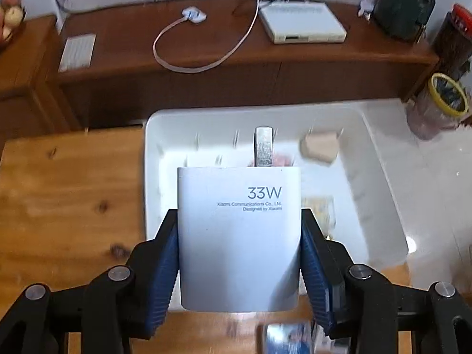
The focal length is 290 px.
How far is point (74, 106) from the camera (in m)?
1.014
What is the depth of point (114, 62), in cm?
89.8
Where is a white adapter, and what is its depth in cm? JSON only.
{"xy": [237, 215], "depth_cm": 9.5}
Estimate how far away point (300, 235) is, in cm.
9.7
